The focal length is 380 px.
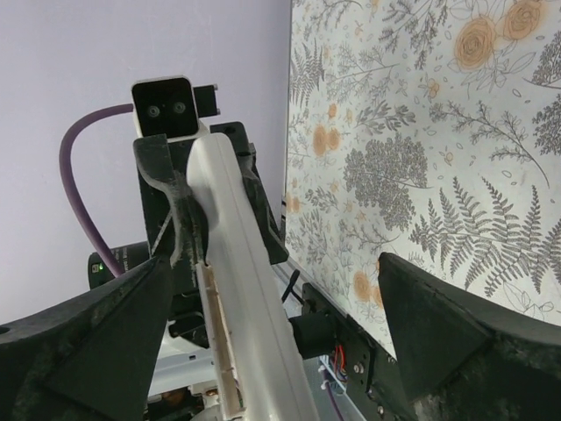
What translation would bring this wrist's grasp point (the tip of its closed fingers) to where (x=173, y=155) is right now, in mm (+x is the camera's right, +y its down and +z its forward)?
(-66, -55, 91)

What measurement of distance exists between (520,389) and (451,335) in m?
0.024

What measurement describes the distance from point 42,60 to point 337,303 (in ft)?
1.952

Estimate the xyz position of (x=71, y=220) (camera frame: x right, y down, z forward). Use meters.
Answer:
(-0.379, 0.018, 0.679)

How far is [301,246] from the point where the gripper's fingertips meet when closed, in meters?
0.515

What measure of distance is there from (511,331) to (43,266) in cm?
78.4

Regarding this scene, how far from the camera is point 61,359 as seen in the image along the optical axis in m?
0.071

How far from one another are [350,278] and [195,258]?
380 mm

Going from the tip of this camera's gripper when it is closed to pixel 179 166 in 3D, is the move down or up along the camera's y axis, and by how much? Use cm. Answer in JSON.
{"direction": "up", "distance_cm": 4.8}

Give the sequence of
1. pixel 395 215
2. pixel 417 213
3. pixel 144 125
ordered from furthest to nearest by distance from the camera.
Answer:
pixel 395 215
pixel 417 213
pixel 144 125

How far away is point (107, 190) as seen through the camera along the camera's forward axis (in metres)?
0.686

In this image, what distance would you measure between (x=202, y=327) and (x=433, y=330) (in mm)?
283

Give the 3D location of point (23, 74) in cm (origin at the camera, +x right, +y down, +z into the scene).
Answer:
(-40.5, -21.3, 59.0)

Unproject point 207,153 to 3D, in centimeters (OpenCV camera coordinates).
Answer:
(-3.0, -2.3, 15.6)

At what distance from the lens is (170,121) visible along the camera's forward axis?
27.0cm

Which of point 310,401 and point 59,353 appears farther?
point 310,401

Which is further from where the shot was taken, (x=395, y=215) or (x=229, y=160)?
(x=395, y=215)

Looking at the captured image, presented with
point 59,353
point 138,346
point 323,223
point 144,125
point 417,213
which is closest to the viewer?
point 59,353

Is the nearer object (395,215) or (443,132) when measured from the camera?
(443,132)

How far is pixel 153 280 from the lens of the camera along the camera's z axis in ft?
0.400

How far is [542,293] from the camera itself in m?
0.272

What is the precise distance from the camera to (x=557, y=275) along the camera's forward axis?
0.261m

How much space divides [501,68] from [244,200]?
0.250 meters

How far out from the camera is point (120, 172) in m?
0.684

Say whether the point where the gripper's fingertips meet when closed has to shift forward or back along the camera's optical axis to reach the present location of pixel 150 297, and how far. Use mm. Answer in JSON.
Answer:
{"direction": "back", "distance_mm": 31}

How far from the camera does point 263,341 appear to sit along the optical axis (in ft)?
0.409

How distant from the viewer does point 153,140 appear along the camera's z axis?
0.234 meters
